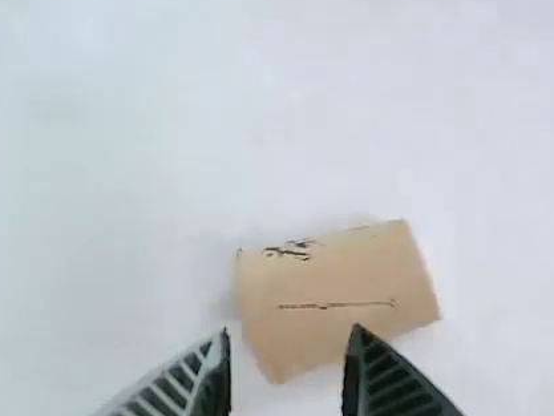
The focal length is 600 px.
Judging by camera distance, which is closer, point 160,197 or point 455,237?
point 455,237

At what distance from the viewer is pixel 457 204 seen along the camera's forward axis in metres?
0.321

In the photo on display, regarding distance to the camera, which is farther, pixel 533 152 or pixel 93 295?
pixel 93 295

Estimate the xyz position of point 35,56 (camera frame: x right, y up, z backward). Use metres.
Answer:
(-0.182, 0.114, -0.455)

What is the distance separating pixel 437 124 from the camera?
33.8 centimetres

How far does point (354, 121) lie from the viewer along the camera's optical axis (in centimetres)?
35.5

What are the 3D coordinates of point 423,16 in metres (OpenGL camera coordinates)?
(0.086, 0.112, -0.362)

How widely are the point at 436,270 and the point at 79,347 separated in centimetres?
22.2

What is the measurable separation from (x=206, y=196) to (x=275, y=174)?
4.6cm

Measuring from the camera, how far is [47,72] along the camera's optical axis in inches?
17.57

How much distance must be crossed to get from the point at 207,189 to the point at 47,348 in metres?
0.145

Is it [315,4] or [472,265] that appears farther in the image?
[315,4]

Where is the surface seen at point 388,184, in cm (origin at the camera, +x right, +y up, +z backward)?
(6.2, 1.3, -33.7)

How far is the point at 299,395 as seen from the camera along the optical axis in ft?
1.040

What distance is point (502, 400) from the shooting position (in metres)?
0.286

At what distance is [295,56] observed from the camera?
38.1cm

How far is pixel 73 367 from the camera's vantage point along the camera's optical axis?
1.205 ft

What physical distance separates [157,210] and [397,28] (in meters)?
0.184

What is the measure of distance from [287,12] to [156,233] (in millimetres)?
165

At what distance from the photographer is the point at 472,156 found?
0.327 metres

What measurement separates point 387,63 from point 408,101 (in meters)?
0.029
